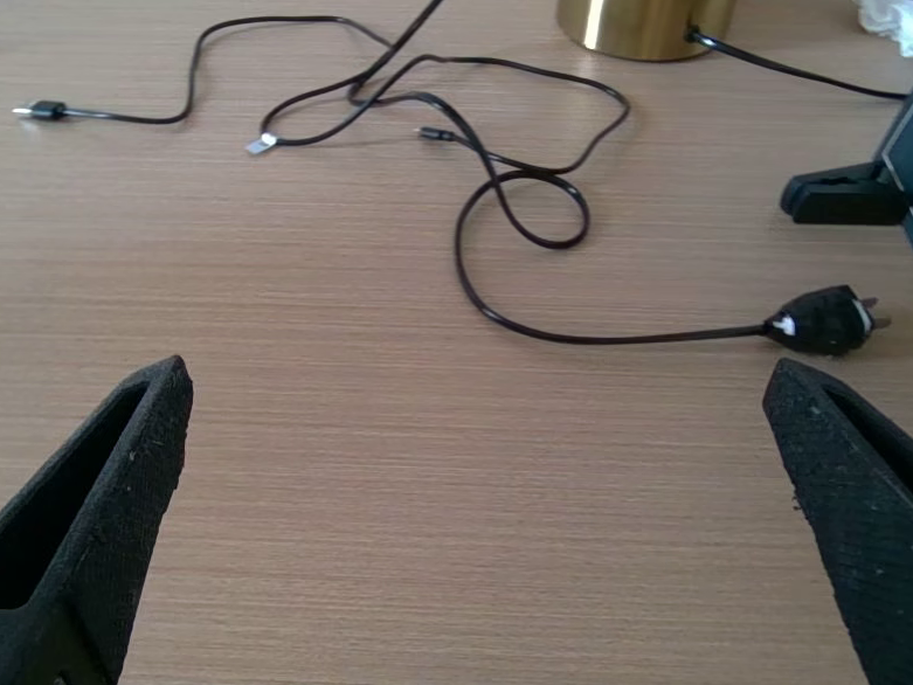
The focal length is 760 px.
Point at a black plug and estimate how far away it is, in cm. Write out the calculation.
Pixel: (824, 324)
Edge pixels: (809, 293), (839, 354)
Span in the image = √((839 − 809)² + (354 − 293)²) = 68 px
Actual span ≈ 3.1 cm
Distance from the camera = focal length × actual span ÷ span in the image = 760 × 3.1 ÷ 68 = 34.6 cm
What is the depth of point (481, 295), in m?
0.366
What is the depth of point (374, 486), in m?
0.304
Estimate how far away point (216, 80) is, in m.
0.476
